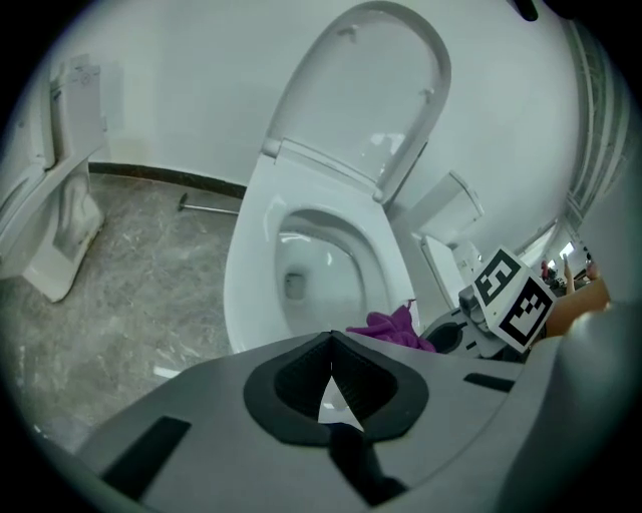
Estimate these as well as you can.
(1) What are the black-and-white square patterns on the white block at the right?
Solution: Fiducial markers
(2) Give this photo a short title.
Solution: Gripper facing an open toilet
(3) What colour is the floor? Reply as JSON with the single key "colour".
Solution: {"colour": "grey"}
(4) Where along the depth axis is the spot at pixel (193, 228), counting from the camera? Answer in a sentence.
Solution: Along the camera's viewing axis, the spot at pixel (193, 228) is 58.8 cm out.
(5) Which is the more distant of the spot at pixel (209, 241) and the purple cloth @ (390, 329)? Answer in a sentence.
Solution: Of the two, the spot at pixel (209, 241) and the purple cloth @ (390, 329), the farther is the spot at pixel (209, 241).
